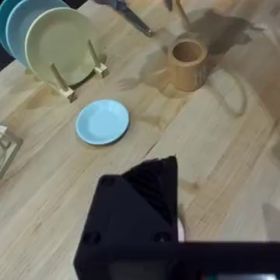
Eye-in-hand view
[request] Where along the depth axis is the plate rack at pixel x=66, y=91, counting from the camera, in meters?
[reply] Approximately 0.466 meters
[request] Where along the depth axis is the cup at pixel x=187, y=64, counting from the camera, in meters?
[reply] Approximately 0.402 meters
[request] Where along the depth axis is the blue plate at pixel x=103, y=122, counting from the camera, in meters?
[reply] Approximately 0.441 meters
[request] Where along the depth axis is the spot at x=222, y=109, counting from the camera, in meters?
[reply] Approximately 0.423 meters
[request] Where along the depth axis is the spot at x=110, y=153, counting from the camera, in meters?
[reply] Approximately 0.417 meters
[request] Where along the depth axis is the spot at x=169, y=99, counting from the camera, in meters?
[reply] Approximately 0.449 meters
